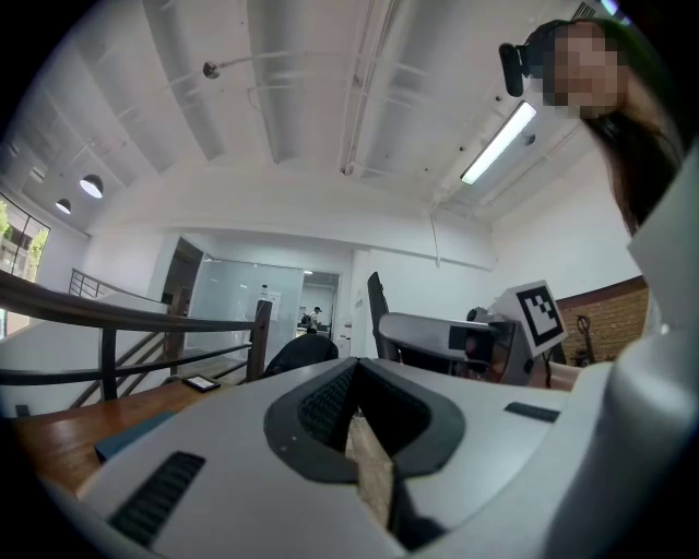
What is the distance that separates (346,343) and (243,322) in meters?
2.400

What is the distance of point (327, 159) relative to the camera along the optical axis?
2373mm

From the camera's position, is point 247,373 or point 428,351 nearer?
point 428,351

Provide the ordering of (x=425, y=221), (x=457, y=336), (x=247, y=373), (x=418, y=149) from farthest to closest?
(x=425, y=221), (x=418, y=149), (x=247, y=373), (x=457, y=336)

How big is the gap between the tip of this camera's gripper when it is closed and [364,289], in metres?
2.456

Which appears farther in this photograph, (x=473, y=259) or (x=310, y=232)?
(x=473, y=259)

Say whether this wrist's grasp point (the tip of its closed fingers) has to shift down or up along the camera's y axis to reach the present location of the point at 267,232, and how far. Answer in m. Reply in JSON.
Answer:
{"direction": "up", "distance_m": 0.696}

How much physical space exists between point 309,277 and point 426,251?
2984 millimetres

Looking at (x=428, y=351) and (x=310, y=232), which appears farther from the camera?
(x=310, y=232)

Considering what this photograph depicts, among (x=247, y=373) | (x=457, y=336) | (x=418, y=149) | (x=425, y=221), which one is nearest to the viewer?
(x=457, y=336)

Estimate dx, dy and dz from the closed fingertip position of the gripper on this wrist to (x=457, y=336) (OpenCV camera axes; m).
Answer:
(0.076, -0.007, 0.007)

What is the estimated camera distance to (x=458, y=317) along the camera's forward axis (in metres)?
2.295

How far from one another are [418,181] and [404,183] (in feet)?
0.834

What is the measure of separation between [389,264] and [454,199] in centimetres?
197.3

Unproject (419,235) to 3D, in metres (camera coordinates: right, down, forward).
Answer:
(1.052, -0.699, 2.438)

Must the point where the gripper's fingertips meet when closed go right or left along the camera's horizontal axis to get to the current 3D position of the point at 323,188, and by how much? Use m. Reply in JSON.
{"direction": "left", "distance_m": 0.459}

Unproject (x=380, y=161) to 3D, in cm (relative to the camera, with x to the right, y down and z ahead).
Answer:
(44.1, -189.3, 227.6)

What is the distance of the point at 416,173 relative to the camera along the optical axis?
93.60 inches

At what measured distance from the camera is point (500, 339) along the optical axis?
106 mm

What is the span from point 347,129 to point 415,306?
2560mm

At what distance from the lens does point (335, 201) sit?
7.618ft

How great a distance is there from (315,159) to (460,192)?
103.47 inches

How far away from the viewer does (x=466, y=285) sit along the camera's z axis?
2.470 metres

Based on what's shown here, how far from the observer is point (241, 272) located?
3549mm

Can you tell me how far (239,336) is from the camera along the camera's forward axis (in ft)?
10.196

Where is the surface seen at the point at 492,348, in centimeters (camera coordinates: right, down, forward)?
(11.7, 5.8, 10.8)

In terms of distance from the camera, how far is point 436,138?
1742 mm
